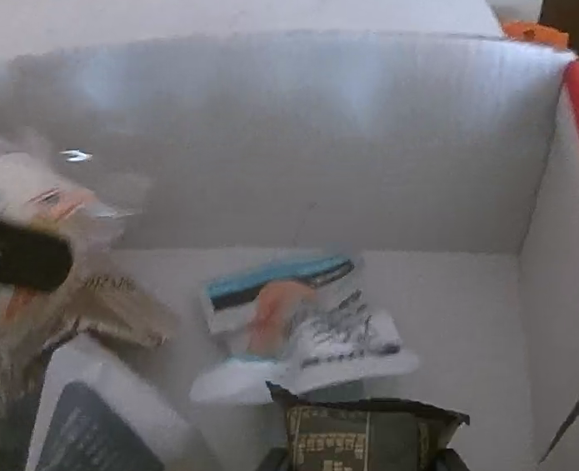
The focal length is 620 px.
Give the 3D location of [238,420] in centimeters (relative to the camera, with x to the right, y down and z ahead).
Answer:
(-2.0, 6.7, 22.1)

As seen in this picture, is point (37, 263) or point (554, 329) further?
point (554, 329)

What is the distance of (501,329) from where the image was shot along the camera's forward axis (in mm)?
239

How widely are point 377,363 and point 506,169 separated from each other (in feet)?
0.33

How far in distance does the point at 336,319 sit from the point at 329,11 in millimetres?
286

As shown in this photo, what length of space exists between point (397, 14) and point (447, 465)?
361 mm

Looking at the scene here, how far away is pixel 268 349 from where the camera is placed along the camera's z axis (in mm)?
214

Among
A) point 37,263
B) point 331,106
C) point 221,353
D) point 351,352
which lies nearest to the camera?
point 37,263

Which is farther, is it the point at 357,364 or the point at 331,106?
the point at 331,106

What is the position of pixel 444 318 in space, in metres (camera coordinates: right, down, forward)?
(0.063, 0.033, 0.245)

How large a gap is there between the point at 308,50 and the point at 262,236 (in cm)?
9.5

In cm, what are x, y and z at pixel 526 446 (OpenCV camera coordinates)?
(8.6, 7.6, 20.6)

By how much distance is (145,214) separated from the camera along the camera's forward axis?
0.27 m

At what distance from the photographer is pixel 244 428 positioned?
0.718 feet

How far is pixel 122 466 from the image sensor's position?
0.15 m

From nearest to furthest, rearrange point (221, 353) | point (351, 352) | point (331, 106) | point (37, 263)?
point (37, 263), point (351, 352), point (331, 106), point (221, 353)

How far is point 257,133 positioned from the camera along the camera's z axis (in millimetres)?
232

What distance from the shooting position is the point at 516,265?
0.26m

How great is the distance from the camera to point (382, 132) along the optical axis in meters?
0.22

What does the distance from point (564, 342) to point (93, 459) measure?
14.4 cm

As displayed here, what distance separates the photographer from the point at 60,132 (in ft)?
0.78
